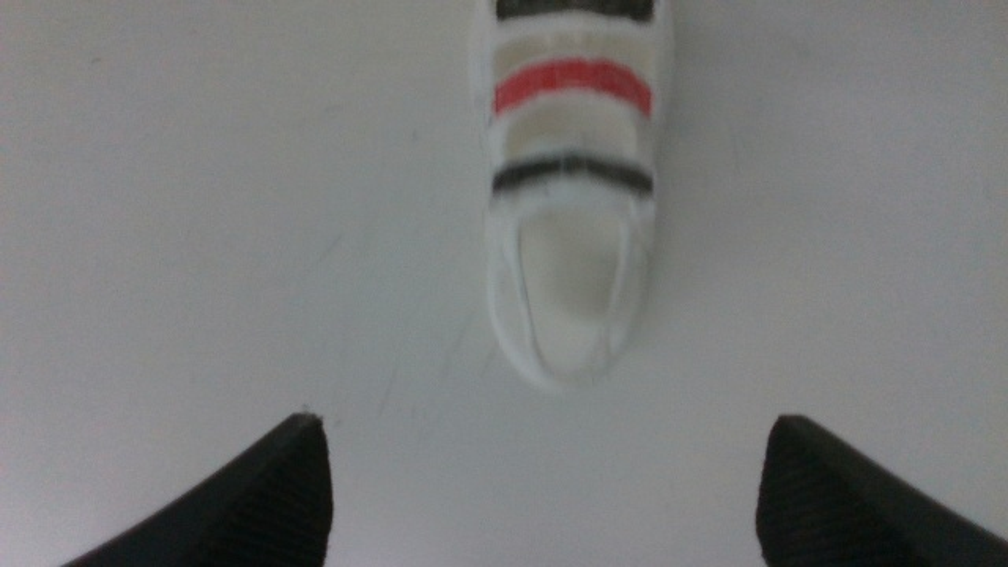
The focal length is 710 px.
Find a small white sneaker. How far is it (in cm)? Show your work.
Pixel: (570, 189)
Endpoints: (489, 196), (657, 196)
Size in pixels = 657 - 489 = 168 px
Real size: about 4.9 cm
Distance = focal length * real size / size in pixels = 710 * 4.9 / 168 = 20.7 cm
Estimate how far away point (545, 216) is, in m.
0.198
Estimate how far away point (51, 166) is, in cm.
22.0
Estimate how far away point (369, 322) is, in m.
0.226
